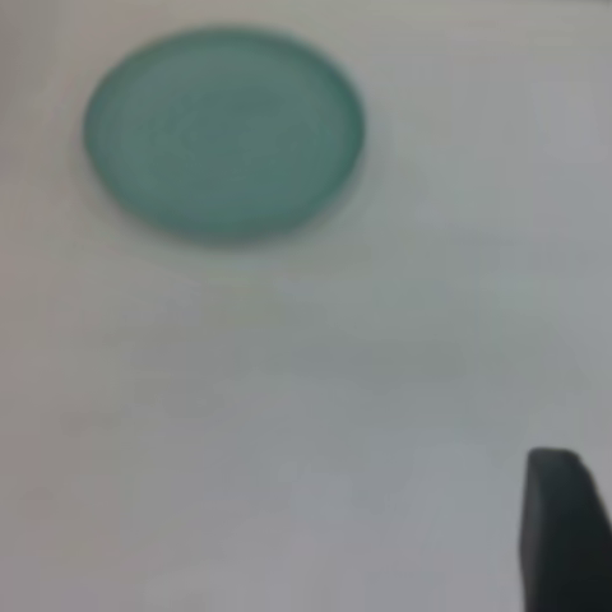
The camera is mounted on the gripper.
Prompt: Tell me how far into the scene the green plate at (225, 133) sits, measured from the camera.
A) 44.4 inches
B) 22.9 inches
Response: B)

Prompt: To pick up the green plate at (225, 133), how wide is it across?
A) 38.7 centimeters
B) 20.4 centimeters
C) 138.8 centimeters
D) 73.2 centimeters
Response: B)

